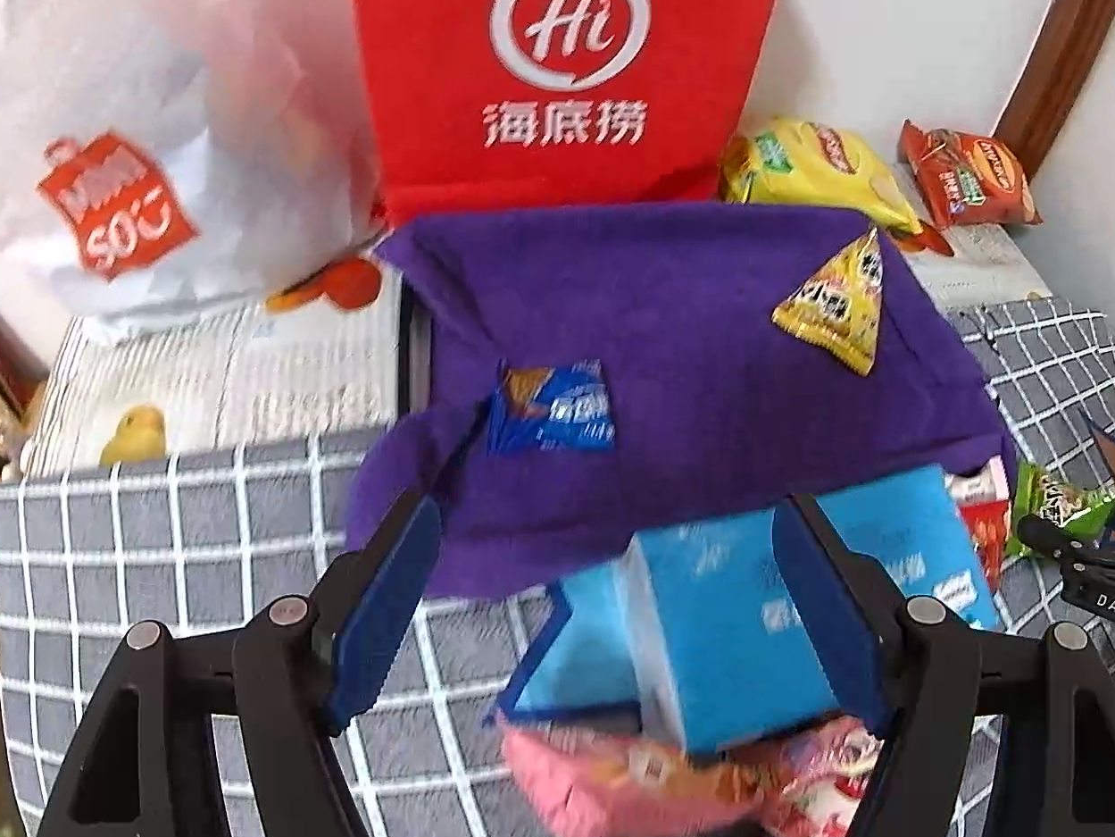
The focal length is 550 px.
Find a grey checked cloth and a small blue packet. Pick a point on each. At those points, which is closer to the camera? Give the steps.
Grey checked cloth: pixel (169, 585), depth ~ 19.0 cm
Small blue packet: pixel (553, 420), depth ~ 26.2 cm
Comparison: 19.0 < 26.2
Closer to the camera: grey checked cloth
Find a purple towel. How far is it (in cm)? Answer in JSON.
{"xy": [661, 307], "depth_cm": 33.4}
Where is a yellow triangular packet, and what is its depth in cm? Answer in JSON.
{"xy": [839, 298], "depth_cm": 31.6}
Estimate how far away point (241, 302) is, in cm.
30.0
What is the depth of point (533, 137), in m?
0.305
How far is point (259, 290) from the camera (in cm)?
29.9
